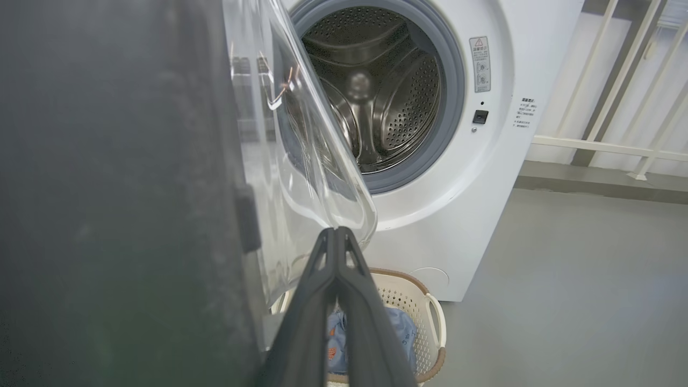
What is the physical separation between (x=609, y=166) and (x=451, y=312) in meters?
1.489

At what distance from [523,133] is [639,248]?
0.933 m

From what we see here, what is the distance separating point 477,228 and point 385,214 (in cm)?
18.1

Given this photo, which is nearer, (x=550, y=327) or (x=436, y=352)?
(x=436, y=352)

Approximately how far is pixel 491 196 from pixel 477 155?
0.276 feet

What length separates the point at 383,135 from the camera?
746 millimetres

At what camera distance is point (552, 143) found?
1.264m

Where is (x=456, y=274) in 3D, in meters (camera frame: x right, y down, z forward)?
(0.251, 0.191, 0.581)

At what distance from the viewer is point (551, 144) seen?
1265mm

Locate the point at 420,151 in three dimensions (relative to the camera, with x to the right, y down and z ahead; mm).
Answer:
(138, -64, 473)

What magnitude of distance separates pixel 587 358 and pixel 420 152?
1.871 feet

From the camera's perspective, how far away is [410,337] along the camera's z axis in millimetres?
491

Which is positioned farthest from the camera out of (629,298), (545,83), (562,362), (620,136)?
(620,136)

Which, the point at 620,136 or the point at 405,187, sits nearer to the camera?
the point at 405,187

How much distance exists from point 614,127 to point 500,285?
125.0 cm

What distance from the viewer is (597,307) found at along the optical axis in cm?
65.4

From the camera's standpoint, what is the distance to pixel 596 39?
3.390 feet

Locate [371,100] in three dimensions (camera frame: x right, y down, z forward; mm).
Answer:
(79, -235, 717)

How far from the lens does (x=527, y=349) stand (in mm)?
546

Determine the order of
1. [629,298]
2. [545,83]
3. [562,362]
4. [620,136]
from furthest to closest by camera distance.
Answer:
[620,136]
[629,298]
[562,362]
[545,83]

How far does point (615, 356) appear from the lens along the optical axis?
53.6 centimetres

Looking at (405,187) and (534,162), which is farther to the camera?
(534,162)

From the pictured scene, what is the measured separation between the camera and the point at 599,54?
3.587 feet
